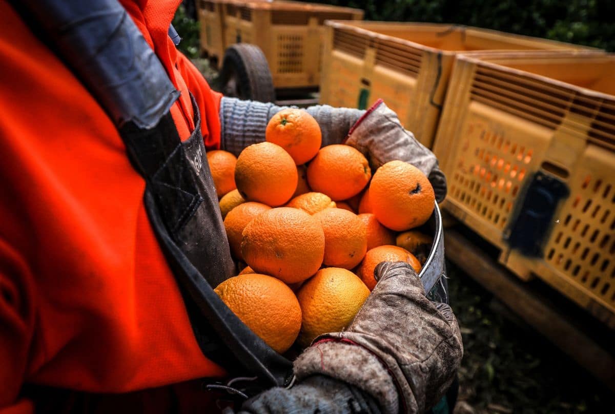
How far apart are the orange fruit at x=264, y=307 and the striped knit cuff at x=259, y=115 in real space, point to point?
32.6cm
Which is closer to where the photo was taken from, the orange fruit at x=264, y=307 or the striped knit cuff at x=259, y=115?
The orange fruit
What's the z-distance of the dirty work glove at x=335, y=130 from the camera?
60.3cm
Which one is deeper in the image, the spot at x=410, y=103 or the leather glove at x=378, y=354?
The spot at x=410, y=103
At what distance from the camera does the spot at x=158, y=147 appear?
30.2cm
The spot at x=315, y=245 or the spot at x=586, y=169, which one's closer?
The spot at x=315, y=245
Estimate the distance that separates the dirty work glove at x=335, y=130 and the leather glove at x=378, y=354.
34.8cm
